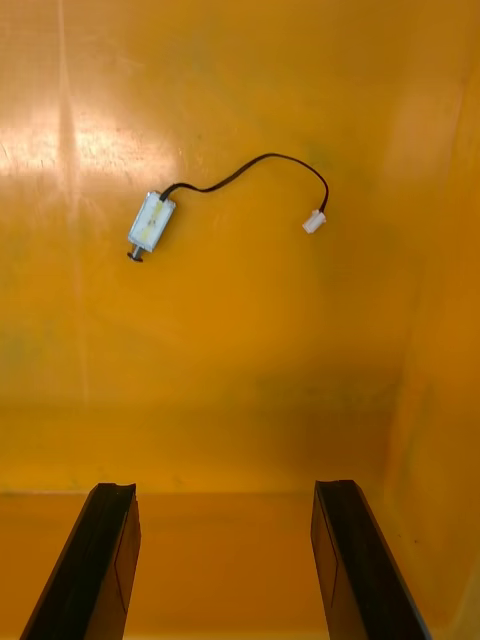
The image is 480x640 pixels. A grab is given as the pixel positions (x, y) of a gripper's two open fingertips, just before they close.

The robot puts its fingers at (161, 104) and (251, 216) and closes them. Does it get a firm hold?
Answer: No

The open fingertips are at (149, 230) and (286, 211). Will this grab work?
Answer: No

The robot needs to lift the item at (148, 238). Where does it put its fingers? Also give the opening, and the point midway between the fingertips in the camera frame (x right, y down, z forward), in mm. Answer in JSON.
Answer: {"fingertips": [[113, 200], [190, 244]], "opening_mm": 34, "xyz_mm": [-31, -35, 156]}

